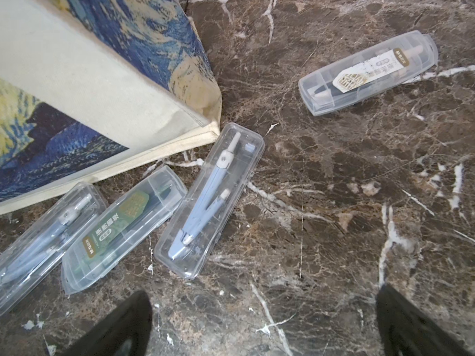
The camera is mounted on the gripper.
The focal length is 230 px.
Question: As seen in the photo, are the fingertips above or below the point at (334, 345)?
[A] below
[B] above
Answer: B

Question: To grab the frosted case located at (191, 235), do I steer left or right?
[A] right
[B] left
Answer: B

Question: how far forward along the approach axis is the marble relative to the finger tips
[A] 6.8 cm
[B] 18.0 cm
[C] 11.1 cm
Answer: C

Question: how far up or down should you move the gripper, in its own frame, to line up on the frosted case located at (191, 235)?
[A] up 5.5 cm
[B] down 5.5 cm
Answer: B

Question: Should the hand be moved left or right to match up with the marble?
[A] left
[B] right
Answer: B

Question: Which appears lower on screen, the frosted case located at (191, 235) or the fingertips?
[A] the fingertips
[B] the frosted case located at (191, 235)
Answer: A

